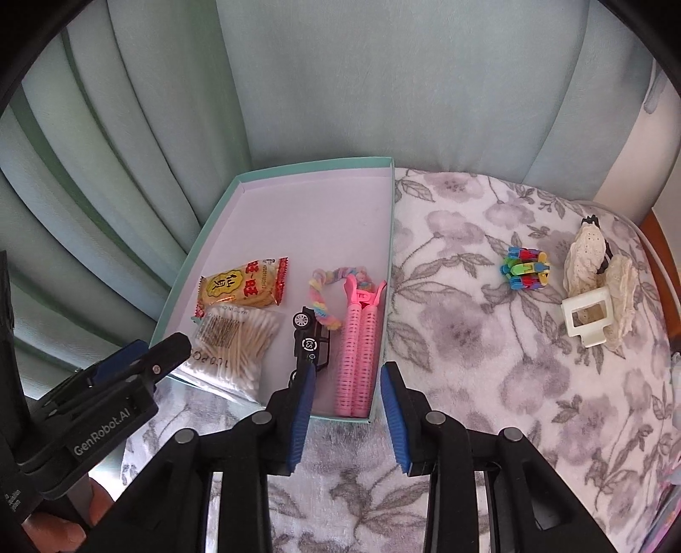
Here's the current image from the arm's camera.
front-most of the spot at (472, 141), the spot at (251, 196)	spot at (472, 141)
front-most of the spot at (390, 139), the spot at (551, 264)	spot at (551, 264)
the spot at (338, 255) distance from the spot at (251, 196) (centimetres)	18.9
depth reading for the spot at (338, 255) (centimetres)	26.1
